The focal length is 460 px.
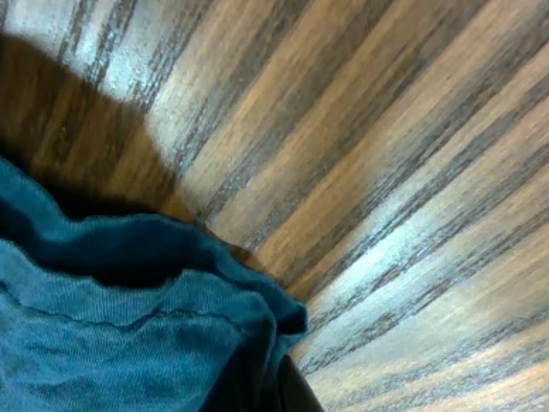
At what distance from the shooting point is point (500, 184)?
0.064 meters

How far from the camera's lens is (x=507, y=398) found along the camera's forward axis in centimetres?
10.0

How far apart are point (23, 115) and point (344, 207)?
4.7 centimetres

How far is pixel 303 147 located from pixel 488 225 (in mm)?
31

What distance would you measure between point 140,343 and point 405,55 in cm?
6.3

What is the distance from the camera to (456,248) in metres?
0.073

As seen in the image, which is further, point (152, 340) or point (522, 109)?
point (152, 340)

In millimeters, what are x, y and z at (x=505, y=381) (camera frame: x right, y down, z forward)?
(48, 37, 96)

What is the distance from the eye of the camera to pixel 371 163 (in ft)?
0.208

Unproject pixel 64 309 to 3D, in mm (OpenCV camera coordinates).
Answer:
(-36, 17, 77)

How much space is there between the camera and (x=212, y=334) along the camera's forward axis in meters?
0.081

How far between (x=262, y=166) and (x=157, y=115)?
0.052ft

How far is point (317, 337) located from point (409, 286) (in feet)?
0.072

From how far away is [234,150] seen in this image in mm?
63

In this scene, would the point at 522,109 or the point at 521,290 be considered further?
the point at 521,290

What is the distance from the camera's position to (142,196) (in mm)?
70

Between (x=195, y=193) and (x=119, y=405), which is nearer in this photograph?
(x=195, y=193)

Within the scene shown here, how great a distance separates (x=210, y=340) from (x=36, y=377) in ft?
0.119

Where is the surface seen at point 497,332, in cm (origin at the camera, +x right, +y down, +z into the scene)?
(4.1, 2.3, 8.5)

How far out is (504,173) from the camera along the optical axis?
0.063 meters

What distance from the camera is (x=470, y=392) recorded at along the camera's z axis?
10.0 cm
